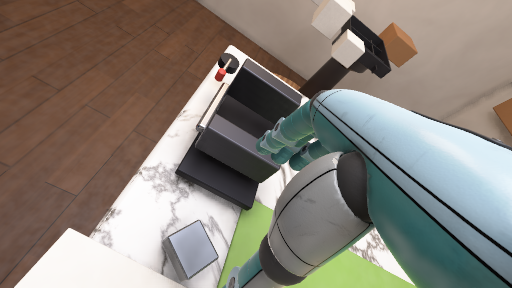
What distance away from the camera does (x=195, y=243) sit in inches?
12.41

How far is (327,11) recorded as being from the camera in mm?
1051

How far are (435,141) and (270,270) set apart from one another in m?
0.084

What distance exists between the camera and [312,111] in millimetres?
131

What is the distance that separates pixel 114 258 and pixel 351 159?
1.056 feet

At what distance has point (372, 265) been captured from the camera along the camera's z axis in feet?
1.632

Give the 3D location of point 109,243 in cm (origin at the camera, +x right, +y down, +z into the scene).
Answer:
(-18.5, 12.6, 29.7)

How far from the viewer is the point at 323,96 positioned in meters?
0.129

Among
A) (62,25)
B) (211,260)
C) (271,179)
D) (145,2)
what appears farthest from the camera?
(145,2)

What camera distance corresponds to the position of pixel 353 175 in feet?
0.268

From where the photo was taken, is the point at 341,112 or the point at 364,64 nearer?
the point at 341,112

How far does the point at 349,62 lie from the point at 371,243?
78.6 cm

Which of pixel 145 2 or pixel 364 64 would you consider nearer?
pixel 364 64

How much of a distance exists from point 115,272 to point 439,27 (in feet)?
7.800

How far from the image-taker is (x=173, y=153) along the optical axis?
0.403m

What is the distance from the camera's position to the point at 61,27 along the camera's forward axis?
1258 mm

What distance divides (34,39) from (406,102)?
108.65 inches

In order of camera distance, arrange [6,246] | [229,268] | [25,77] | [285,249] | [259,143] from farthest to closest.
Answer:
1. [25,77]
2. [6,246]
3. [229,268]
4. [259,143]
5. [285,249]

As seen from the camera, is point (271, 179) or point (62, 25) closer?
point (271, 179)

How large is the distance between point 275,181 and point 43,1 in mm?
1674

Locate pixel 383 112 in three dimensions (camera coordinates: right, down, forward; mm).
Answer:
(48, -12, 89)

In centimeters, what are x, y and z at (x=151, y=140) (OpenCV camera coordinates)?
(-53.0, -1.8, 119.4)

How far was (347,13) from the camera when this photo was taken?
103.8cm
